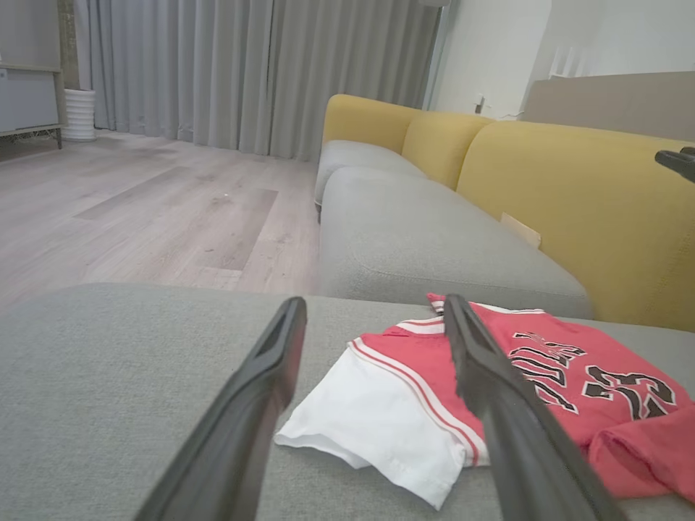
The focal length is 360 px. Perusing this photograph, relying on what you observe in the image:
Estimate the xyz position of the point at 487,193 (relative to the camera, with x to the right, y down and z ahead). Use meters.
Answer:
(0.547, -0.261, 1.352)

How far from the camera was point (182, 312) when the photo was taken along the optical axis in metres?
0.381

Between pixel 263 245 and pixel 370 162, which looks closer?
pixel 263 245

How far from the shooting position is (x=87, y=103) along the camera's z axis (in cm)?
273.2

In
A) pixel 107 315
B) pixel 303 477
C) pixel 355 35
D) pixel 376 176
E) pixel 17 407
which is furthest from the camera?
pixel 355 35

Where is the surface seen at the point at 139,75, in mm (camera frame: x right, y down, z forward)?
(-1875, -1673, 3329)

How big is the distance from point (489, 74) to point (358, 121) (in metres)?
0.997

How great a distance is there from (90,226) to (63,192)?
0.495 metres

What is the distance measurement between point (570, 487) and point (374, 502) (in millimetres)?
198

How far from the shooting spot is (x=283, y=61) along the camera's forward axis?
3.373 meters

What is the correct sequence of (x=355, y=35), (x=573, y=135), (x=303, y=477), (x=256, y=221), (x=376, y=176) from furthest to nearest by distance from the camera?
(x=355, y=35) → (x=256, y=221) → (x=376, y=176) → (x=573, y=135) → (x=303, y=477)

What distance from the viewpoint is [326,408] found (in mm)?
265

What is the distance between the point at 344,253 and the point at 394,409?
498mm

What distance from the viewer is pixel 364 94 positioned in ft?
11.573

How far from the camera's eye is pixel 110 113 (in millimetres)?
3424

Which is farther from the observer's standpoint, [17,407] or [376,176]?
[376,176]

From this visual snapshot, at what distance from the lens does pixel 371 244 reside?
735 millimetres

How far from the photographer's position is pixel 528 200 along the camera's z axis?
108.5 cm

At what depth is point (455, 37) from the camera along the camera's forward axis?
286.6 cm

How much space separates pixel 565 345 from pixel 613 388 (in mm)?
96

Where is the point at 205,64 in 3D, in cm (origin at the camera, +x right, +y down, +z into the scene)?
(-127.7, -178.4, 333.1)

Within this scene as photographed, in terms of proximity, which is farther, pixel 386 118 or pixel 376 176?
pixel 386 118

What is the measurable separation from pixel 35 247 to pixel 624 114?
2.021 metres
